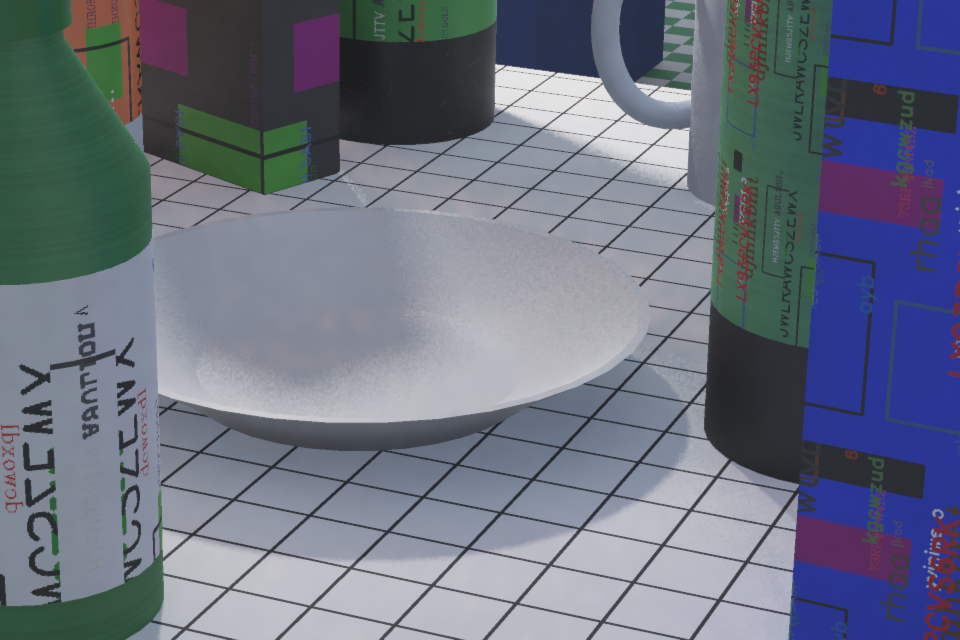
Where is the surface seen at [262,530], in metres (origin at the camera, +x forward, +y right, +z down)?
(0.669, -0.056, 0.055)

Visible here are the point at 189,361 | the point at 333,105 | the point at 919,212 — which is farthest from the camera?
the point at 333,105

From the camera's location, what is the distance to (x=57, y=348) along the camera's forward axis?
57.6 cm

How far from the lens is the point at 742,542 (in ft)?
2.188

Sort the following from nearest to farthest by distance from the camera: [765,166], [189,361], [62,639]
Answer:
[62,639] < [765,166] < [189,361]

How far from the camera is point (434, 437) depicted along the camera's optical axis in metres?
0.711

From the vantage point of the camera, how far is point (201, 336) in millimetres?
776

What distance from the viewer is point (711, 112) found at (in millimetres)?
901

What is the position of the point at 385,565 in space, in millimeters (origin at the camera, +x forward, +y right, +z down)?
(652, -24, 62)

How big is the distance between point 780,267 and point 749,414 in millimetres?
45

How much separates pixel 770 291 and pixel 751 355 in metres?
0.021

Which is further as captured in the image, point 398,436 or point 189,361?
point 189,361

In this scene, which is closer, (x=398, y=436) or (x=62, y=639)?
(x=62, y=639)

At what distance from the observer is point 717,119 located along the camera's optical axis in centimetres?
89.9

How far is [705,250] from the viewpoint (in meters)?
0.869

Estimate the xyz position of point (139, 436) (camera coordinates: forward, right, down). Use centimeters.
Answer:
(60.1, -7.9, 2.7)

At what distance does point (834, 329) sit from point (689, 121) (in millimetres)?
366

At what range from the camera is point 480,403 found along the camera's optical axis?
73.7 centimetres

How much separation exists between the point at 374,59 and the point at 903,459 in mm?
431

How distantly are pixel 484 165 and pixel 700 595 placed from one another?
0.338 m

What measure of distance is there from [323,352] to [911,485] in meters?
0.248

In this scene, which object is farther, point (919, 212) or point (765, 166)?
point (765, 166)

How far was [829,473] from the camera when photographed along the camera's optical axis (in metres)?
0.576
